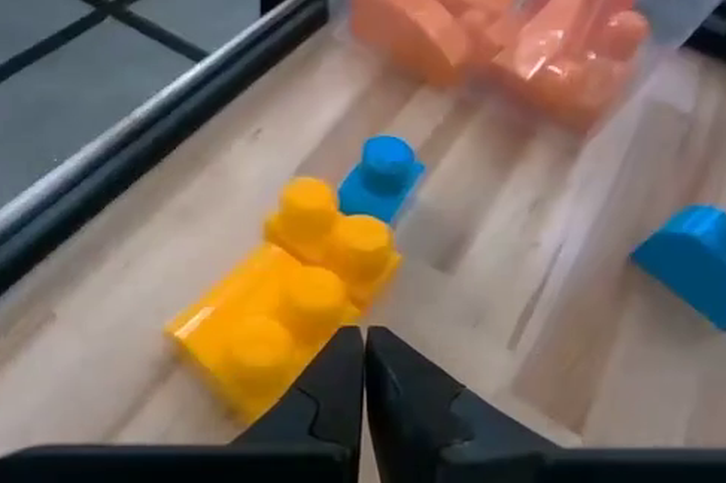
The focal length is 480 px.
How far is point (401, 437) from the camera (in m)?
0.07
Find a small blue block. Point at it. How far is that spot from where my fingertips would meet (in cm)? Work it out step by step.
Where the fingertips would meet: at (366, 351), depth ~ 11.0 cm
Small blue block: at (380, 172), depth ~ 24.0 cm
Ahead = object depth - fingertip depth = 24.0 - 11.0 = 13.0 cm
Right of the fingertips ~ 1.9 cm
Down from the fingertips ~ -6.6 cm
Straight-line distance = sqrt(ahead**2 + right**2 + down**2) = sqrt(13.0**2 + 1.9**2 + (-6.6)**2) = 14.7 cm
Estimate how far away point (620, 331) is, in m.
0.27
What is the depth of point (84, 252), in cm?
25.8
